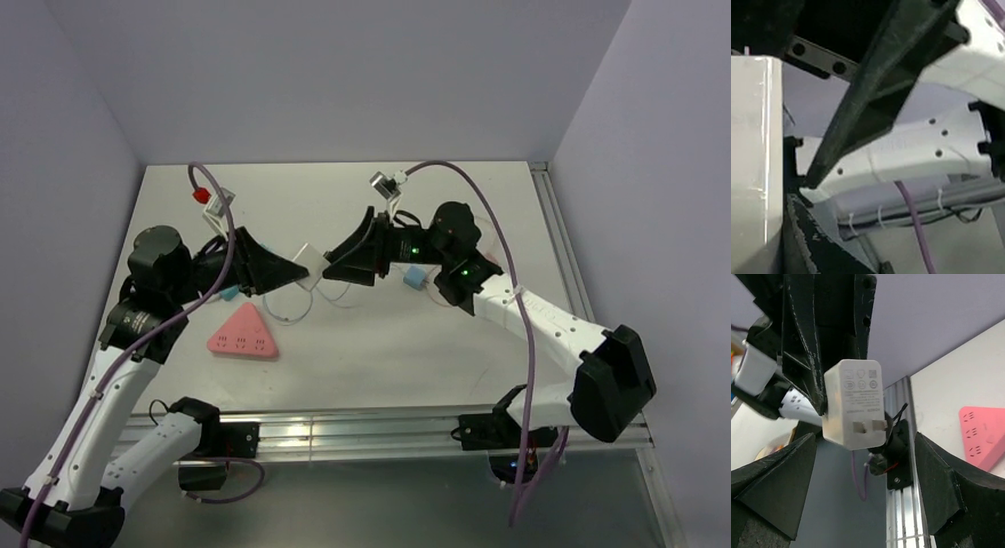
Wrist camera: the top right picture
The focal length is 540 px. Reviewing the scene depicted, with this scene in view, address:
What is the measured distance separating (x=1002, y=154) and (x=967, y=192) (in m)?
0.368

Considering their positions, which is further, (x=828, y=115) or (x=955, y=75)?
(x=828, y=115)

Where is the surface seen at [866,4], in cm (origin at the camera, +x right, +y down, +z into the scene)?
(-0.1, -5.6, 23.3)

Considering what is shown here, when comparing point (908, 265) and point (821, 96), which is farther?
point (908, 265)

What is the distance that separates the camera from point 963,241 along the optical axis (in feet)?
3.212

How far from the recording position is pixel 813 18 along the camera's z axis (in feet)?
0.786

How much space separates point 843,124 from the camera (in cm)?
17.4

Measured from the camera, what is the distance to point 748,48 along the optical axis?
0.235m

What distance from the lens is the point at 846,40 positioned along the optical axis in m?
0.242

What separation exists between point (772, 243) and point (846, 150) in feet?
0.268

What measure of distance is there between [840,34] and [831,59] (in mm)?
12

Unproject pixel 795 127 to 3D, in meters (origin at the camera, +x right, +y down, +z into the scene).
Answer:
(-0.127, -0.017, 0.935)

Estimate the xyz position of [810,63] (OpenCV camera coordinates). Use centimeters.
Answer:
(-2.6, -3.3, 24.3)

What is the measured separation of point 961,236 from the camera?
0.977 meters

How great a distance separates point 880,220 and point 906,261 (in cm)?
15.8

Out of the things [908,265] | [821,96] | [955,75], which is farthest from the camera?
[908,265]

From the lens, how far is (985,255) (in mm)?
975

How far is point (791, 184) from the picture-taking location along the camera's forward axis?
56.9 cm

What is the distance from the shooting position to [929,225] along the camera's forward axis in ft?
3.235

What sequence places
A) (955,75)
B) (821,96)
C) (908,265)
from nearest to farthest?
(955,75), (821,96), (908,265)

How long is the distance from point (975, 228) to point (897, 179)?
1.451ft
